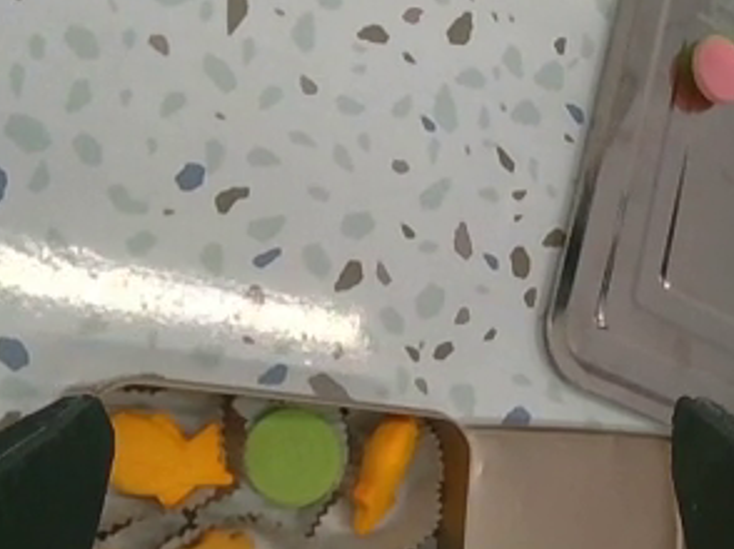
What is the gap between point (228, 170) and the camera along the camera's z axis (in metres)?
0.480

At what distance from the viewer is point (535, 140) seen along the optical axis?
57.2cm

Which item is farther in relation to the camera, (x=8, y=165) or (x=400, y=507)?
(x=400, y=507)

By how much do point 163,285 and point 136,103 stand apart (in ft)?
0.283

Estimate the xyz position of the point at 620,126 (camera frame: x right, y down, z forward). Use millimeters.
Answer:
(161, -94, 605)

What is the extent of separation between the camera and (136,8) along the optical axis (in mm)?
467

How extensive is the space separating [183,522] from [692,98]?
42.7 cm

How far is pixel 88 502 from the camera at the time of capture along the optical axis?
14.2 cm

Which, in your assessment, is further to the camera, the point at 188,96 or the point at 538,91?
the point at 538,91

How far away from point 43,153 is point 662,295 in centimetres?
37.6

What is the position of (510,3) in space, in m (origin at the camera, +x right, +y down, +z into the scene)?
(0.086, -0.162, 0.574)

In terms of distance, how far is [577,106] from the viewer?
0.590 meters

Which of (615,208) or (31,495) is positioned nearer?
(31,495)

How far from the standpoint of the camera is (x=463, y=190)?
543 millimetres

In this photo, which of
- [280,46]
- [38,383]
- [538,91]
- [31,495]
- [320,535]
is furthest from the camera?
[538,91]

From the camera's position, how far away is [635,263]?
59.9 cm

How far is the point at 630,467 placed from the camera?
0.578 meters

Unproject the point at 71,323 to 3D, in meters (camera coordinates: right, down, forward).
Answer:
(-0.129, 0.021, 0.438)

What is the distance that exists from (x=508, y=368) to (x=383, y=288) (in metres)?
0.090

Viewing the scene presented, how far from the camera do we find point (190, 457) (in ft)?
1.409

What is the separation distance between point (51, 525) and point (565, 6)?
21.00 inches

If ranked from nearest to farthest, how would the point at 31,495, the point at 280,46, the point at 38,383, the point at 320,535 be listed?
1. the point at 31,495
2. the point at 38,383
3. the point at 320,535
4. the point at 280,46

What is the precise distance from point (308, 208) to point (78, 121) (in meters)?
0.118
